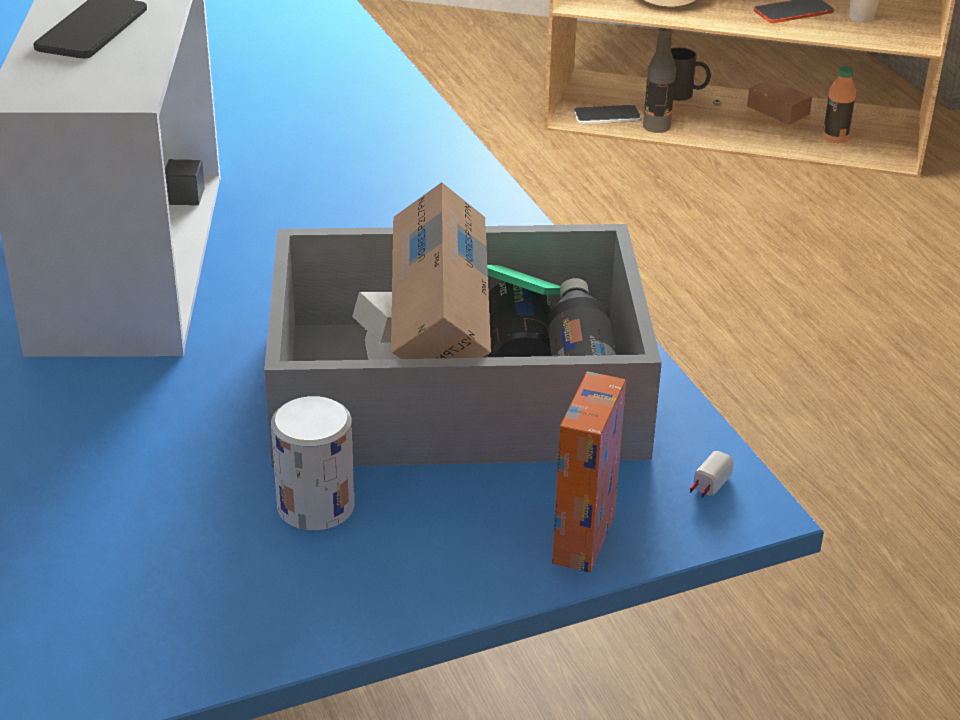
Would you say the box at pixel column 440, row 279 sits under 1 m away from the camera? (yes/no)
no
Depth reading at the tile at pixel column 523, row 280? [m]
1.67 m
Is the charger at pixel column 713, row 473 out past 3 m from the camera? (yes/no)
no
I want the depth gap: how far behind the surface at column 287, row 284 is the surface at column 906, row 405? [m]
1.03 m
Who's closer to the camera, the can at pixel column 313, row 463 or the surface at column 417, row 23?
the can at pixel column 313, row 463
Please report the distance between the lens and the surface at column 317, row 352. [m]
1.76 m
